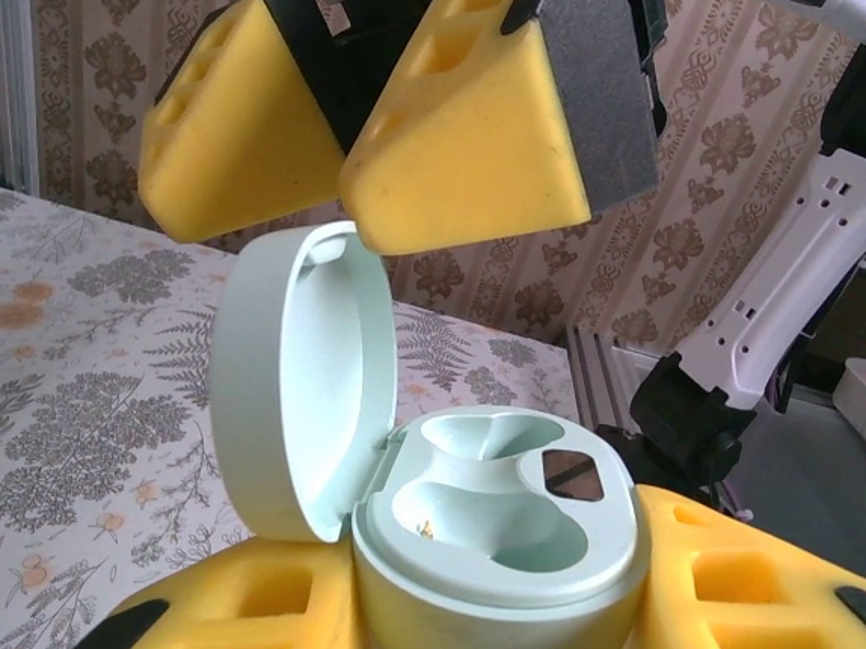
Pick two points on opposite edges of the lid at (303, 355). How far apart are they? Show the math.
True size: about 3.8 cm
Edge pixels: (303, 228), (303, 539)
Size in the image = 539 - 228 = 311 px
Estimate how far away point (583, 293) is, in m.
0.788
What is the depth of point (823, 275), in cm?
40.8
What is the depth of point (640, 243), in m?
0.753
